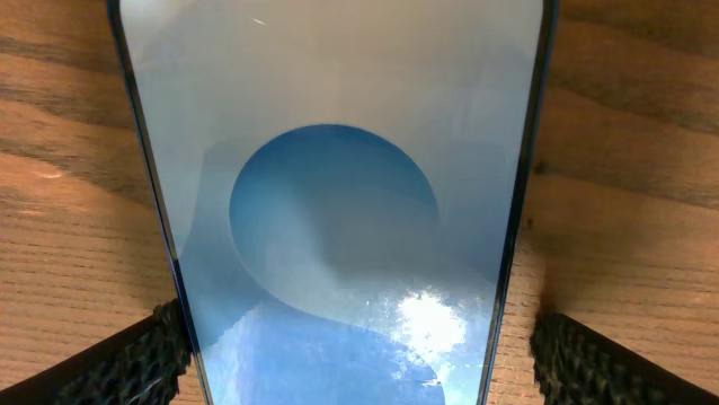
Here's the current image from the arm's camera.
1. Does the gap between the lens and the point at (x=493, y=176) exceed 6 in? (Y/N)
N
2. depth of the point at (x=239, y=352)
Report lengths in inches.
3.7
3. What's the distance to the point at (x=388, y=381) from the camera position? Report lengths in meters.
0.095
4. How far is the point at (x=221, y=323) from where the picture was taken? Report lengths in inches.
3.6
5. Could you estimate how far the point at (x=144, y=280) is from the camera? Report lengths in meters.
0.095
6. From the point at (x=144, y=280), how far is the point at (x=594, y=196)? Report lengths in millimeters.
111
